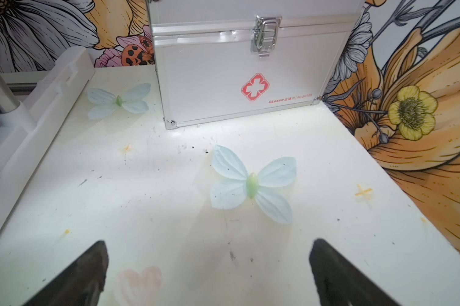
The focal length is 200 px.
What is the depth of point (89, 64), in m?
0.37
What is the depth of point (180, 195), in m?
0.22
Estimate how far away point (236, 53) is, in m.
0.24
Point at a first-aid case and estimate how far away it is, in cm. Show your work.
Position in the image: (238, 44)
Opposite edges: (153, 46), (361, 13)
Size in pixels = √((361 − 153)² + (46 − 13)²) = 211 px
Real size ≈ 25.5 cm
Depth = focal length × real size / size in pixels = 200 × 25.5 / 211 = 24.2 cm
